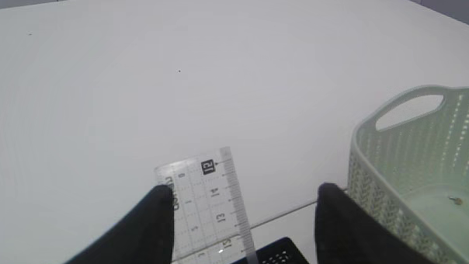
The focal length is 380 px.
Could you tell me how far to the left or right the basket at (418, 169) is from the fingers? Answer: 5.5 inches right
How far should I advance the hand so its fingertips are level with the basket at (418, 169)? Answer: 6.6 inches
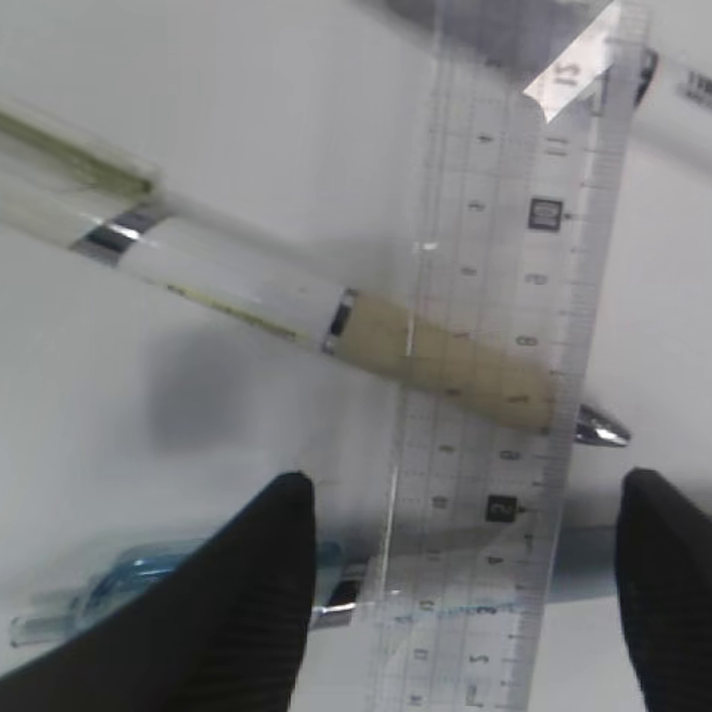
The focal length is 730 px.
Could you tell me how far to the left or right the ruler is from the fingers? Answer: 0.4 inches right
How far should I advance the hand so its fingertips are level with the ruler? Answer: 0.5 inches
